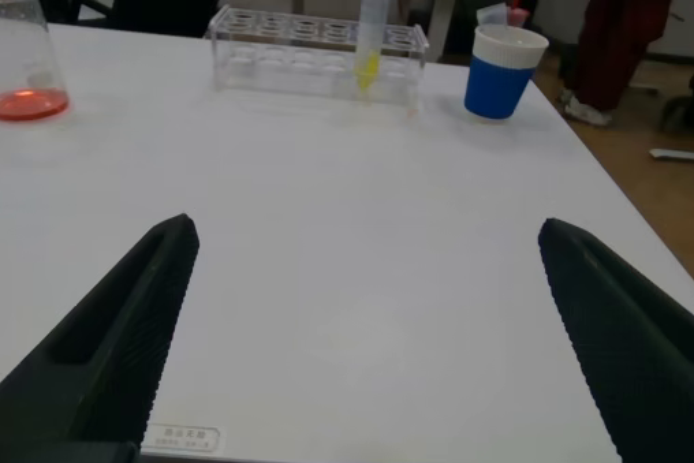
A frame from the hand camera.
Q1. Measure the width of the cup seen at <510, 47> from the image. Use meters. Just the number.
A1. 0.065

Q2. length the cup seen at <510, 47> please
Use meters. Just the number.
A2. 0.101

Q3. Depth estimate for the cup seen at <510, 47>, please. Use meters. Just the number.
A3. 0.448

